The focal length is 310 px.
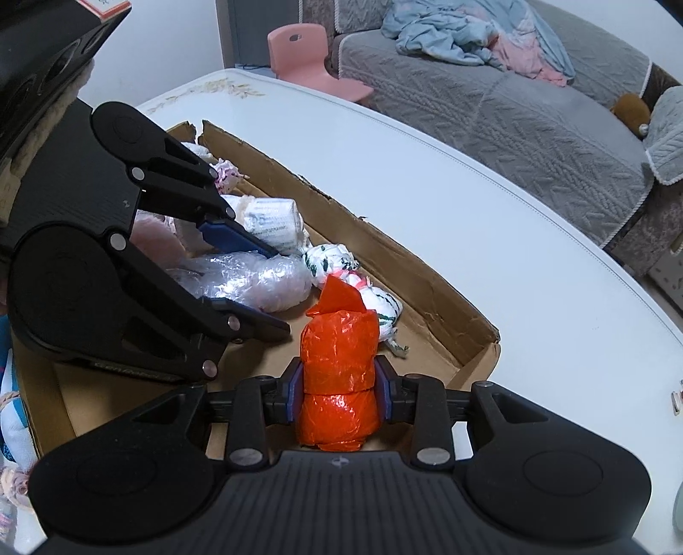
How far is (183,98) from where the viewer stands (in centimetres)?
39.1

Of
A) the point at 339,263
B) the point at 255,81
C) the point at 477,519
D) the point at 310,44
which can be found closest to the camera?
the point at 477,519

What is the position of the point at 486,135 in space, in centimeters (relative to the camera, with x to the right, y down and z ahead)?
(38.5, -39.0, 69.0)

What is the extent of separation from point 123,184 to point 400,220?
20.1cm

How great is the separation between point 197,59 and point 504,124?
1.052 metres

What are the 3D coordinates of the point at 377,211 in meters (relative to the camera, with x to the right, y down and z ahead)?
(0.032, -0.061, 0.255)

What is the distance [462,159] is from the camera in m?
0.297

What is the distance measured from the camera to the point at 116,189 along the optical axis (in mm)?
113

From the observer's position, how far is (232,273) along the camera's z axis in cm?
15.6

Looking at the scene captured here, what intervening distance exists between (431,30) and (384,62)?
0.179 metres

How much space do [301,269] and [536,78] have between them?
946mm

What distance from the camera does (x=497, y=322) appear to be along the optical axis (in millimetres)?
203

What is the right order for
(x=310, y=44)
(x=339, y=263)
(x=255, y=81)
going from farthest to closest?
(x=310, y=44), (x=255, y=81), (x=339, y=263)

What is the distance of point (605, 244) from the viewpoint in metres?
0.584

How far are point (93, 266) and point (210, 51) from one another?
122.1 centimetres

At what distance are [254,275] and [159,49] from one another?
114.6cm

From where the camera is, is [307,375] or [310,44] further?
[310,44]

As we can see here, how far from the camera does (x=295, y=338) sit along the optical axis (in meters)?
0.180

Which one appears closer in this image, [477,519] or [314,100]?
[477,519]

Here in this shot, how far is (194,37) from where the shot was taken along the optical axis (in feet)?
2.571

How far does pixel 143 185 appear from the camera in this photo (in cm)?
12.9

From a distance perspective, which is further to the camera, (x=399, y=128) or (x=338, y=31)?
(x=338, y=31)

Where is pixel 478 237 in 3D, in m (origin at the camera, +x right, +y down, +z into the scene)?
(0.116, -0.040, 0.243)
